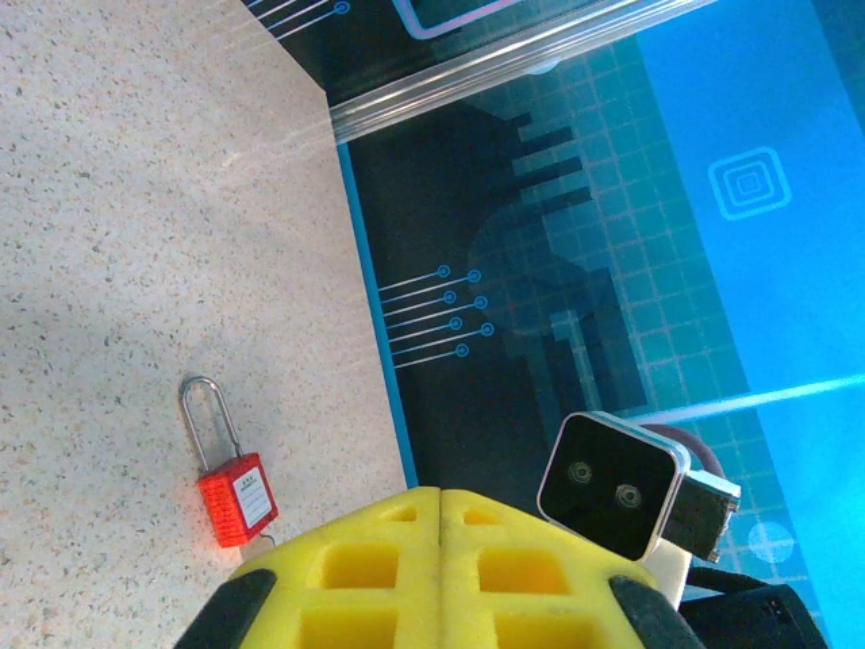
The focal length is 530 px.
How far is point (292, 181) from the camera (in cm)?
54.9
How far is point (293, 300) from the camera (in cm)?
48.6
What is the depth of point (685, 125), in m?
0.644
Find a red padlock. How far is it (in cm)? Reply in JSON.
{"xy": [235, 490], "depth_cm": 31.5}
